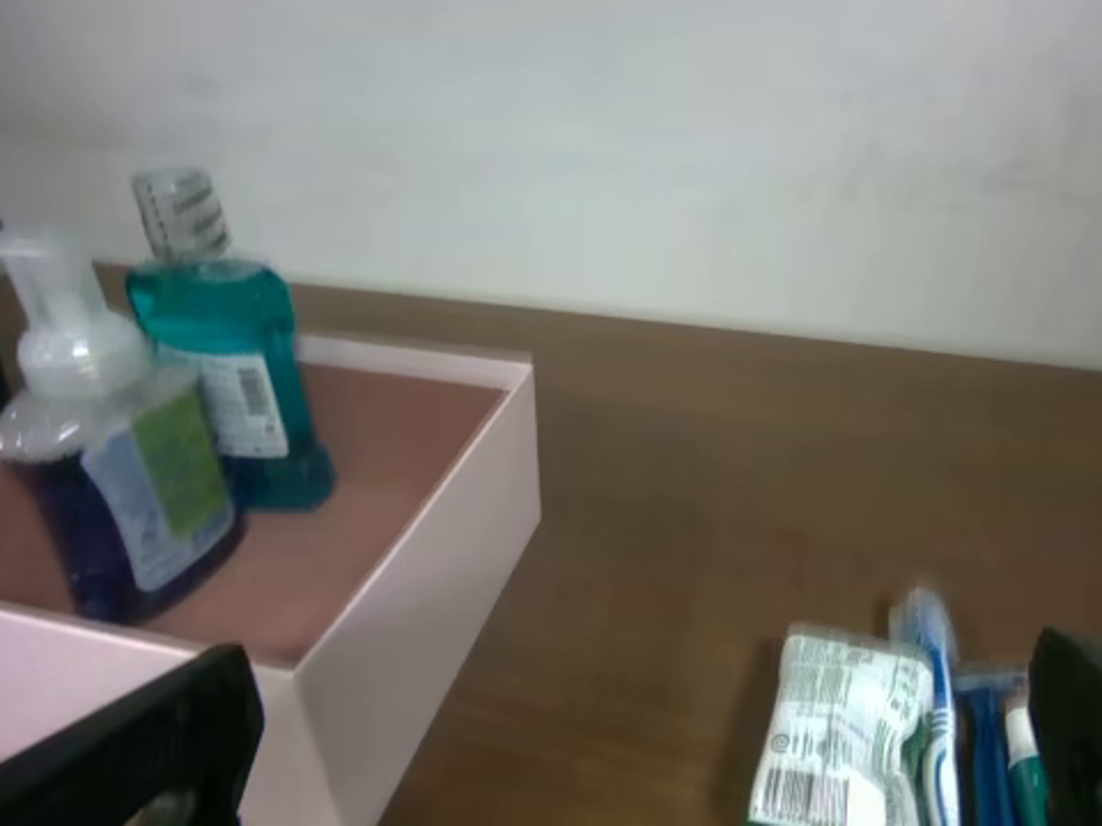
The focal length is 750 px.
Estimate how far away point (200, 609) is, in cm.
33.4
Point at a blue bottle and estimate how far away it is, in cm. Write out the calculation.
Location: (212, 299)
Endpoints: (142, 176), (320, 502)
Apparent size = sqrt((320 - 142)^2 + (502 - 176)^2) = 371 px
True size: about 17.4 cm
Depth = focal length * true size / apparent size = 750 * 17.4 / 371 = 35.2 cm
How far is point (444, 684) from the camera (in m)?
0.295
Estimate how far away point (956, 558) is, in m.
0.374
